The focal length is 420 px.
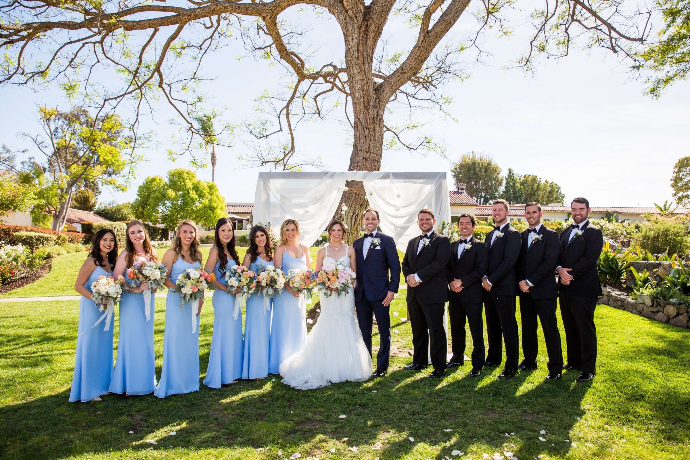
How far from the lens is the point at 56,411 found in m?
4.55

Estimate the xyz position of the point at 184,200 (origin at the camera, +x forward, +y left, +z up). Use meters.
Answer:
(33.81, 12.98, 2.35)

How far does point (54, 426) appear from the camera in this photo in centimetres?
419

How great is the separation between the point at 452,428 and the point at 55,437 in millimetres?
3754

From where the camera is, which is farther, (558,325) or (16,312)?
(16,312)

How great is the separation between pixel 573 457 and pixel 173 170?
3530 cm

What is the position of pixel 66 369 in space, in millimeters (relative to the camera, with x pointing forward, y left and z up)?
(6133, 4072, -2039)

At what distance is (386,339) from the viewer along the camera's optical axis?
5.77 m

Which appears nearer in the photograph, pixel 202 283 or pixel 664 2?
pixel 202 283

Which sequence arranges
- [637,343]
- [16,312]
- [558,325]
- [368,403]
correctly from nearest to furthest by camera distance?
[368,403] < [637,343] < [558,325] < [16,312]

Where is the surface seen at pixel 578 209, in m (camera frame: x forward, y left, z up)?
(5.30, -2.96, 0.26)

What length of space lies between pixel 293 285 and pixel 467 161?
5560cm

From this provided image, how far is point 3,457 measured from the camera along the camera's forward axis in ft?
11.6

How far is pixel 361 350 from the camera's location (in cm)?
554

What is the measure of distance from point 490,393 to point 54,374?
585 cm

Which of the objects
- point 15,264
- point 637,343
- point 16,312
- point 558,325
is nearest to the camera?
point 637,343

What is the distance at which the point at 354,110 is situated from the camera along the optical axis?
8.91 meters

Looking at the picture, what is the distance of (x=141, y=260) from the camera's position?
15.9ft

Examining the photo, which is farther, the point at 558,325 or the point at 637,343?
the point at 558,325

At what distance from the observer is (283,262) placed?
5922 millimetres

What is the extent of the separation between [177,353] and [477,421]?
3.47 metres

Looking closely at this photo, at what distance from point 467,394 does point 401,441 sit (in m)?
1.40

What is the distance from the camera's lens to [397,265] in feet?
18.7
